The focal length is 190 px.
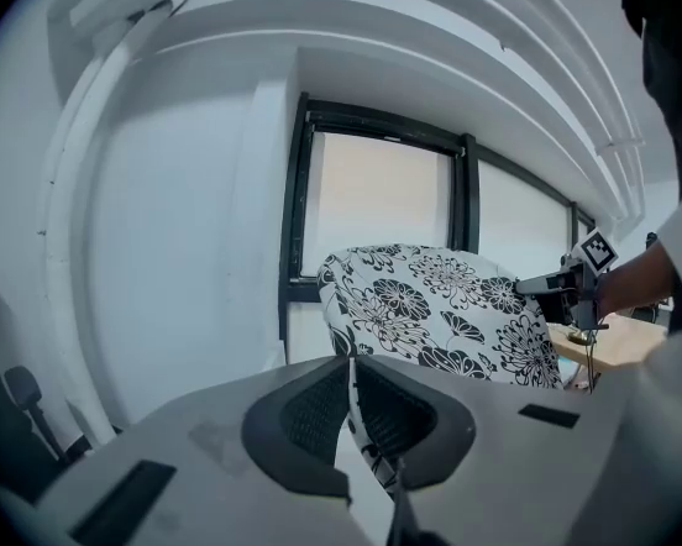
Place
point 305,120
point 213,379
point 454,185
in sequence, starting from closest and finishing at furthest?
point 213,379 → point 305,120 → point 454,185

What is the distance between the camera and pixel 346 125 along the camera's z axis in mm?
744

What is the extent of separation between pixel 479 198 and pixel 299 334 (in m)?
1.23

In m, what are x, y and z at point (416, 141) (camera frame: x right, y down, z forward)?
(0.410, -0.714, 0.833)

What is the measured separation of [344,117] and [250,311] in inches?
35.63

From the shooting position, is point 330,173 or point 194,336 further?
point 330,173

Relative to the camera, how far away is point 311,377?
0.267ft

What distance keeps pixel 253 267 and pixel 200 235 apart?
0.19 m

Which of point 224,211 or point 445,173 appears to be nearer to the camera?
point 224,211

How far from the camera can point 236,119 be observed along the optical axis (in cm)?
46.4

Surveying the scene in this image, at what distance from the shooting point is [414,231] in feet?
2.85

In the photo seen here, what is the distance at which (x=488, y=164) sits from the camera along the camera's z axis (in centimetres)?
94.6

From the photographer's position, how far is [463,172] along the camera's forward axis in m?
0.88

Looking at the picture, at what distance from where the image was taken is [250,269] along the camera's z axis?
0.45 m

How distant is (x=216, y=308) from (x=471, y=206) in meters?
1.18

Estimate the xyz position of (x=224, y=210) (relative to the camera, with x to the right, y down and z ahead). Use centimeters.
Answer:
(-33.1, -17.3, 46.3)

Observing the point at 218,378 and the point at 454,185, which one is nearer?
the point at 218,378

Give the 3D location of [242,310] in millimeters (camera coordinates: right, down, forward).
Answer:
(-247, 96, 437)

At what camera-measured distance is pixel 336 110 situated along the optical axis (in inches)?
28.25

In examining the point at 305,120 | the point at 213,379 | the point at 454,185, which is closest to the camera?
the point at 213,379

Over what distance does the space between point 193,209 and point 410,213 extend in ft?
2.96

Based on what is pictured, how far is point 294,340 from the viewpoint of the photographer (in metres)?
0.76

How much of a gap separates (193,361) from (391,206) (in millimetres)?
969
